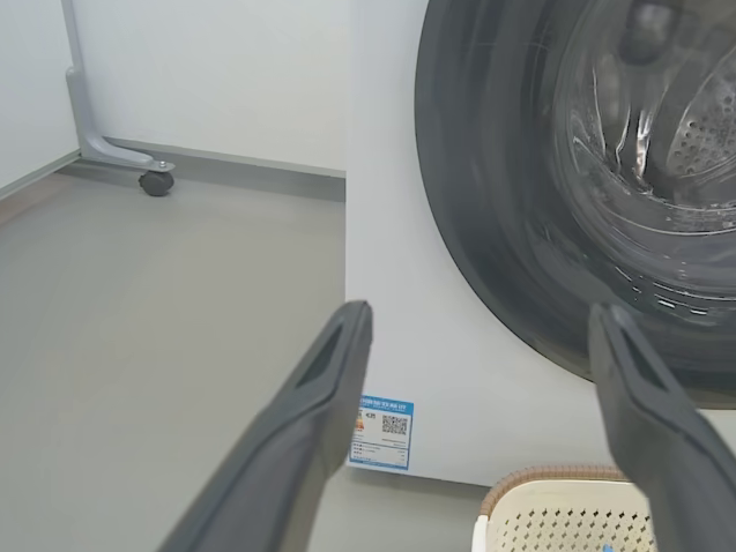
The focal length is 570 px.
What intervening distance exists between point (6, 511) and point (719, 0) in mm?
792

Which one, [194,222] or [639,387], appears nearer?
[639,387]

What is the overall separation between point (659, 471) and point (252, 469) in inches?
2.11

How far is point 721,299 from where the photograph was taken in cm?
42.0

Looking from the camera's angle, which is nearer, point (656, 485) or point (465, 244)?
point (656, 485)

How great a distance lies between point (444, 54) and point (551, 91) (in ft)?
0.27

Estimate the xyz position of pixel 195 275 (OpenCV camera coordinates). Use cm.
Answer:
(-27.5, -0.2, 99.4)

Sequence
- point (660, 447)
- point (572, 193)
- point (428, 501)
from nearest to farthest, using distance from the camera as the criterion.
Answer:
point (660, 447), point (572, 193), point (428, 501)

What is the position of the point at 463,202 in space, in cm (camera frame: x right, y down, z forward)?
(6.9, -5.2, 40.4)

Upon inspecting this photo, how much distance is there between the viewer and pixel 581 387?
1.655 feet

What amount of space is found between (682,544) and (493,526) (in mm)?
460

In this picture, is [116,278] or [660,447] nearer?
[660,447]

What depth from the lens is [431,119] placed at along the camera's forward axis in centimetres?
37.7

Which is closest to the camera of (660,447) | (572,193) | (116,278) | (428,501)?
(660,447)

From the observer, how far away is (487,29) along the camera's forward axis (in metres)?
0.34

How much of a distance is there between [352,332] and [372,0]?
0.33m

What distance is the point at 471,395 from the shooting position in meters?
0.54

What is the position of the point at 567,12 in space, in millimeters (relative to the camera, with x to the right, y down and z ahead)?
(128, -172, 341)

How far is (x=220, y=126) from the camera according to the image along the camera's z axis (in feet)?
3.85

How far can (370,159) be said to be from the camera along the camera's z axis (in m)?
0.43

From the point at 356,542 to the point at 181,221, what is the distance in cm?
73.5

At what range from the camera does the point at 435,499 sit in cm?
63.4

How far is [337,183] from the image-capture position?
1200 mm
